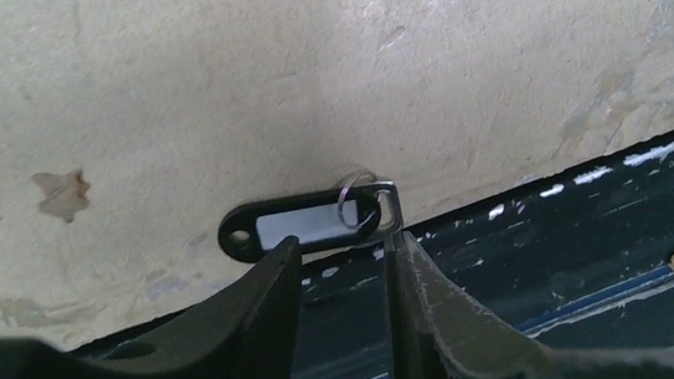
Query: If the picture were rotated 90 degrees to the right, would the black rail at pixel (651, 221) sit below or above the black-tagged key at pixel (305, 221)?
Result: below
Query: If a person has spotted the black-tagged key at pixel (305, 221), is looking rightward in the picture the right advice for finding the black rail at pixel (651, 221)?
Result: yes
